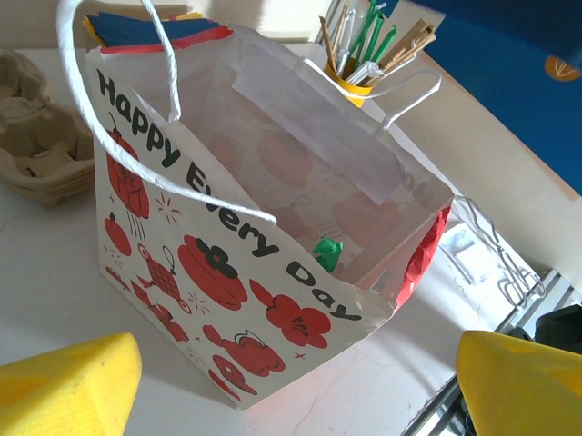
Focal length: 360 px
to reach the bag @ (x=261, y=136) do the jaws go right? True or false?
False.
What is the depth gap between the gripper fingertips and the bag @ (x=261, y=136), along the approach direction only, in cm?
23.4
